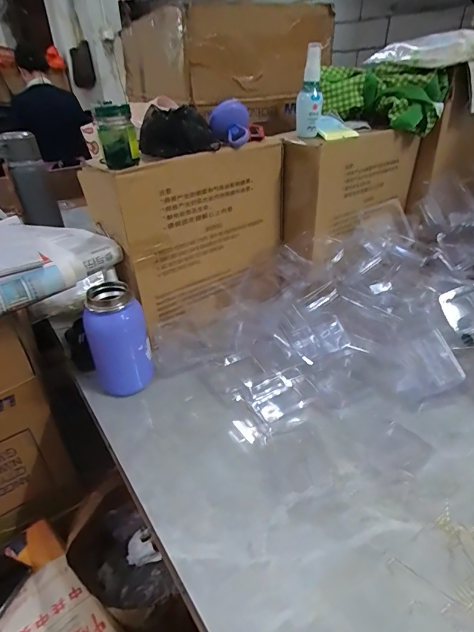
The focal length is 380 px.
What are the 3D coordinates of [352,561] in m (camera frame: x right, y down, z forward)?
(0.101, 0.216, 0.332)

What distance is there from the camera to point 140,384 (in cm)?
51.8

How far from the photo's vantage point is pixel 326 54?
77.7cm

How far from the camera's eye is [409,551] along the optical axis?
1.111ft

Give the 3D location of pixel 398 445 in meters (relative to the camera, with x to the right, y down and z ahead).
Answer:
(0.185, 0.148, 0.432)

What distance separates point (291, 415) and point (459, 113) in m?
0.630

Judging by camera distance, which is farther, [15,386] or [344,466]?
[15,386]

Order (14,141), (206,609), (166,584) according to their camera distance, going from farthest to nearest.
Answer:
(14,141), (166,584), (206,609)

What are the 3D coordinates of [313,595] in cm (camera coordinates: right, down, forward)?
(6.3, 23.1, 31.2)

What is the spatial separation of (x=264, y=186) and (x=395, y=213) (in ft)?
0.841

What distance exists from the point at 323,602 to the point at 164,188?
0.471 metres

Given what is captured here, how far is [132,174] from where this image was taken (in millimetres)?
467

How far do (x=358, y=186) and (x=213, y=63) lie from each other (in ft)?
1.202

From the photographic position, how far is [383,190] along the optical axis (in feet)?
2.309

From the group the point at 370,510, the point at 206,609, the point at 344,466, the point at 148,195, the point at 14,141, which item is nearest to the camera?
the point at 206,609

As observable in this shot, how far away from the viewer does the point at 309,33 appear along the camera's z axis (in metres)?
0.751

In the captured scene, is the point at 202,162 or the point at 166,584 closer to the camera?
the point at 202,162

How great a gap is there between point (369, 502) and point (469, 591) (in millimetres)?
97

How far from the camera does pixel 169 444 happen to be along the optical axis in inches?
17.59

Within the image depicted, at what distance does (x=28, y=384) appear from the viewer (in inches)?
22.37

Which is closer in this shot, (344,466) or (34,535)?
(344,466)

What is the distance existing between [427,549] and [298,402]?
0.204m

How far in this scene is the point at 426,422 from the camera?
0.459 m
